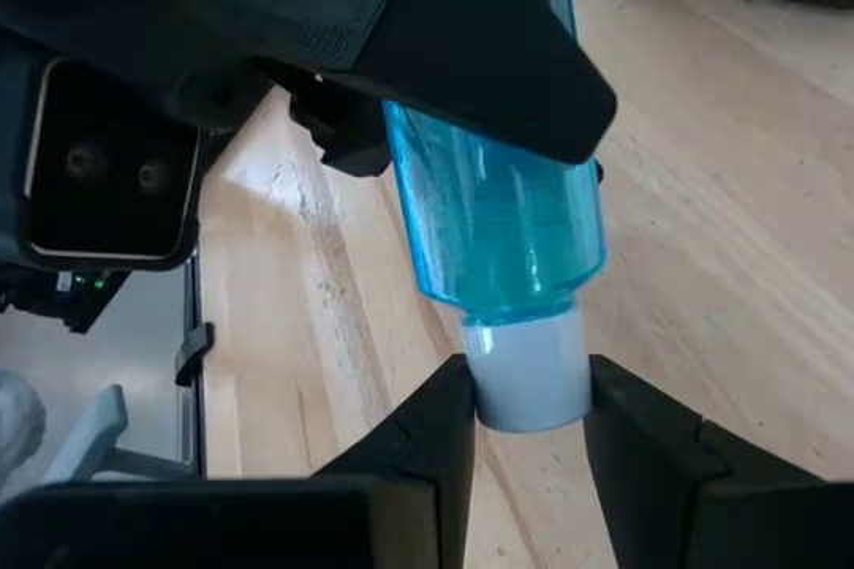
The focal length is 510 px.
To reach the white cap seen at column 529, row 364, which vertical direction in the picture must the blue bottle travel?
down
Is the white cap seen at column 529, row 364 narrow enough to fit between the fingers when they open to 0.36 in? (Y/N)
N
